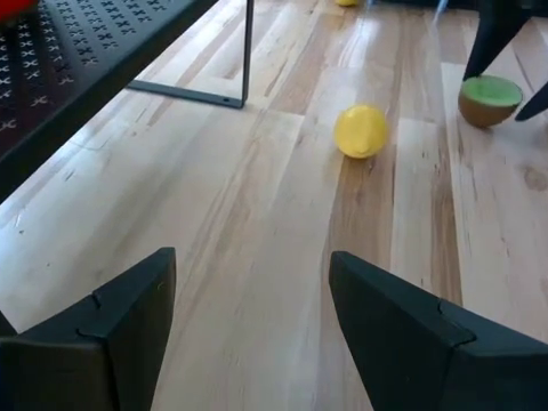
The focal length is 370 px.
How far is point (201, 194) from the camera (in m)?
0.290
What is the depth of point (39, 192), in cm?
29.4
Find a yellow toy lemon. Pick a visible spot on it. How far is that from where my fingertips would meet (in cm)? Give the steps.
Where the fingertips would meet: pixel (256, 273), depth ~ 11.0 cm
Yellow toy lemon: pixel (361, 126), depth ~ 29.9 cm
Ahead = object depth - fingertip depth = 29.9 - 11.0 = 18.9 cm
Right of the fingertips ~ 10.2 cm
Down from the fingertips ~ -8.6 cm
Straight-line distance = sqrt(ahead**2 + right**2 + down**2) = sqrt(18.9**2 + 10.2**2 + (-8.6)**2) = 23.1 cm
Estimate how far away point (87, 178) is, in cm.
30.6
